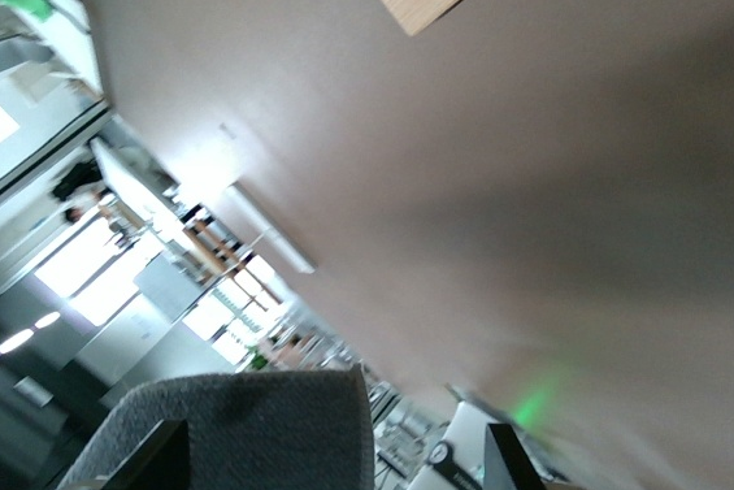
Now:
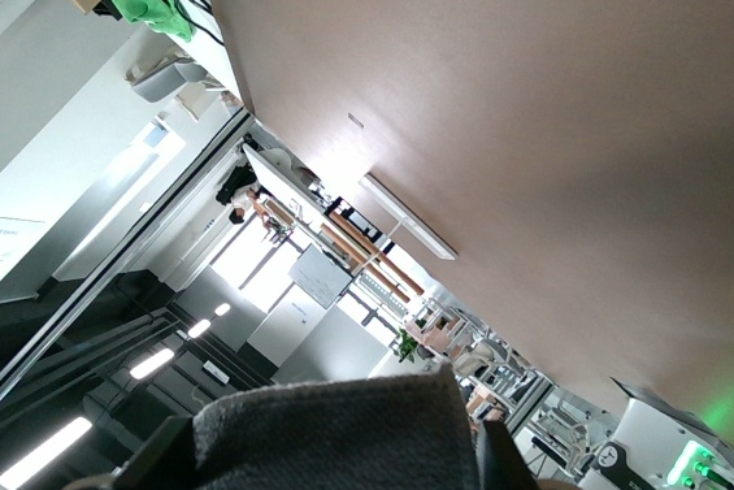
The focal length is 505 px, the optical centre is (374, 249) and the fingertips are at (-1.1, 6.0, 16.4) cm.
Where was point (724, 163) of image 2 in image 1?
[526, 204]
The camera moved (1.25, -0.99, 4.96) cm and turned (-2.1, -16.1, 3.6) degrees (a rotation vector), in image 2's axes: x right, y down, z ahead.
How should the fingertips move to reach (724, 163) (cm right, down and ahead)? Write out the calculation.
In image 1: (526, 204)
Lens distortion: small, but the parallax is too slight for a reliable depth
Estimated depth ≈ 28.1 cm
Right of the camera ≈ 19.7 cm
Down from the camera ≈ -4.9 cm
Offset = (right, down, depth) − fingertips = (19.7, -4.9, 28.1) − (-1.1, 6.0, 16.4) = (20.8, -10.9, 11.7) cm
Is that point where the fingertips would close? no
